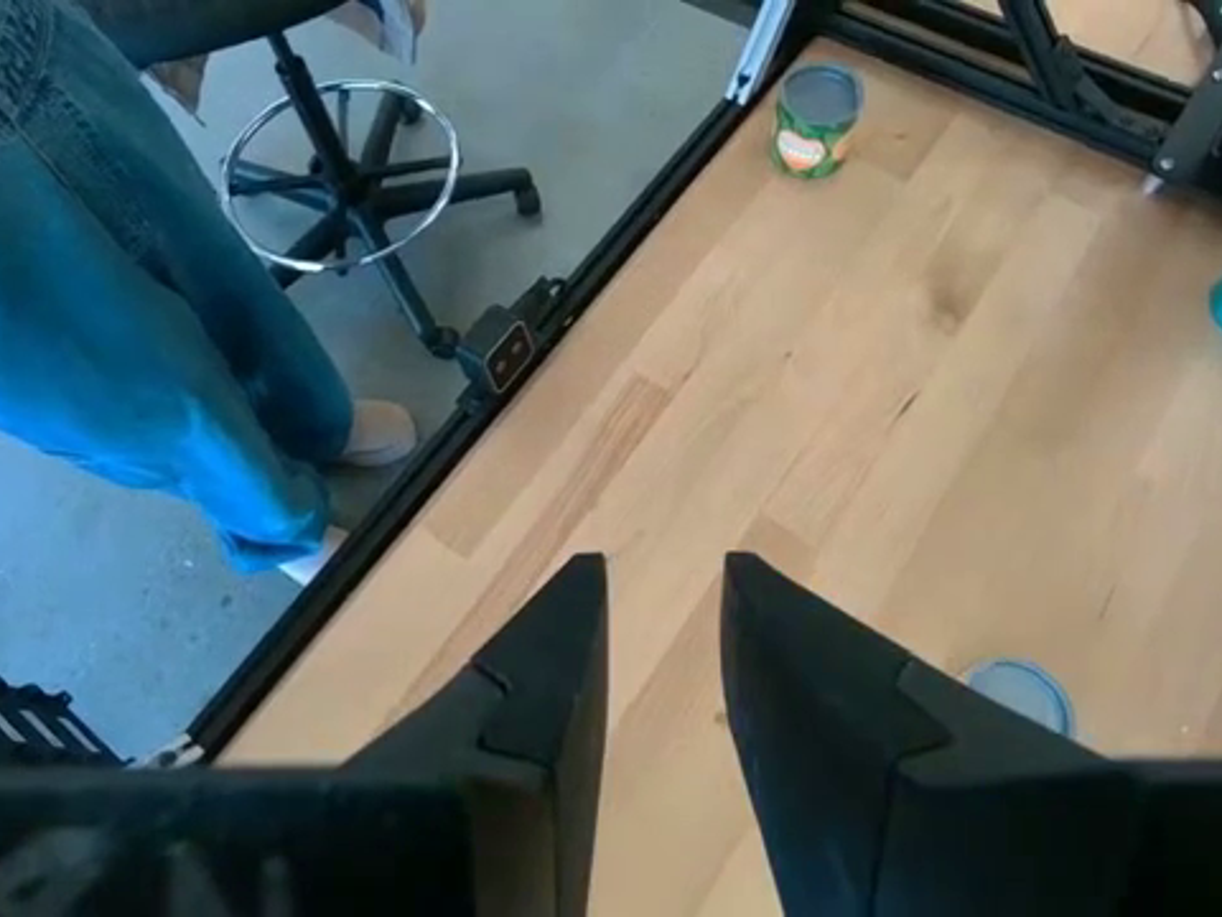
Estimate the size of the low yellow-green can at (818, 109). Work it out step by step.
True size: about 8.5 cm
Edges: (812, 178), (823, 64)
Size in the image = sqrt((823 - 812)^2 + (178 - 64)^2) = 115 px
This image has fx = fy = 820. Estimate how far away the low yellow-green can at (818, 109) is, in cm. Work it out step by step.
Distance from the camera = focal length * true size / size in the image = 820 * 8.5 / 115 = 60.6 cm
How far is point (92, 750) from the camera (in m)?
0.676
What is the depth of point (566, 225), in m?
1.644
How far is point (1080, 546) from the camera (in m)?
0.523
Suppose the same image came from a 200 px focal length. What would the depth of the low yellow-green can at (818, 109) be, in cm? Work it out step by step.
Distance from the camera = focal length * true size / size in the image = 200 * 8.5 / 115 = 14.8 cm
